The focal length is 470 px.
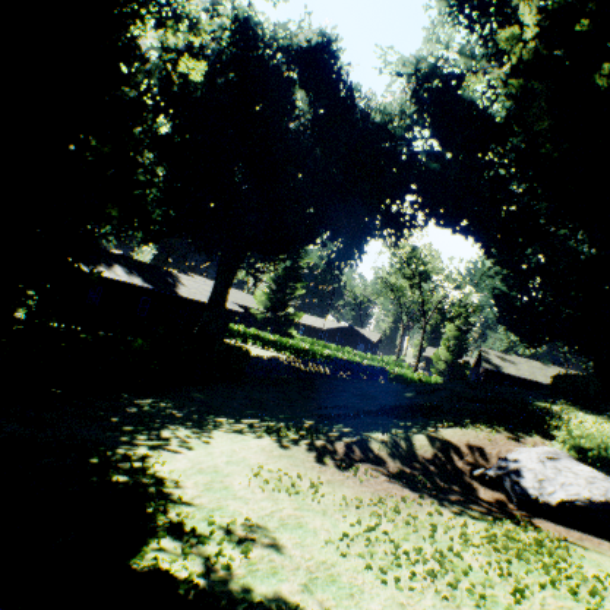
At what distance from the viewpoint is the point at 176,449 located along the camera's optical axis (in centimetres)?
996

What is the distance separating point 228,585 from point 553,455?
9972 mm

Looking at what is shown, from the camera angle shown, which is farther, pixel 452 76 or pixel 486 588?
pixel 452 76

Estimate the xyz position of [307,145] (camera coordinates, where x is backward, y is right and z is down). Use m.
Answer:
(-38.20, 0.43, -12.88)

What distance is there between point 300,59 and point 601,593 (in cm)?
3475

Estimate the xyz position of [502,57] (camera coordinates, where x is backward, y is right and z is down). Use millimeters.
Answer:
(-28397, 12532, -15619)

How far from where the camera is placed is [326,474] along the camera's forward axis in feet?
31.8

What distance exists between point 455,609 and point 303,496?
3256 mm

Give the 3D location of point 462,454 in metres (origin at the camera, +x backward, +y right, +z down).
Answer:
(-12.47, 4.40, 4.13)

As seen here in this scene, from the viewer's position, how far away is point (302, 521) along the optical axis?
7.08m

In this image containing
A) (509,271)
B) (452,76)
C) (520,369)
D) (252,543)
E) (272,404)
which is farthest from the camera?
(520,369)

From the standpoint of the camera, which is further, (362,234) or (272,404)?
(362,234)

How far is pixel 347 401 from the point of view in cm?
2180

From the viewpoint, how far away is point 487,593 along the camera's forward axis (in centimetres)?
603

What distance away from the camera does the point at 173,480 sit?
319 inches

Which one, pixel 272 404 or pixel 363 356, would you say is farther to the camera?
pixel 363 356

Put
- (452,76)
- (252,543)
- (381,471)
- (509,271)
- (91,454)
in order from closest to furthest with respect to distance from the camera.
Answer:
(252,543) → (91,454) → (381,471) → (452,76) → (509,271)

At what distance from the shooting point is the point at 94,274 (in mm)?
21611

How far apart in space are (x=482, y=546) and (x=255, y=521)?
155 inches

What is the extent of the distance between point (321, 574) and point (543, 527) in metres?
6.36

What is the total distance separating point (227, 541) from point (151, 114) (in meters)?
35.4

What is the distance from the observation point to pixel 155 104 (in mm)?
33058

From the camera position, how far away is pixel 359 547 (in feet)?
21.6
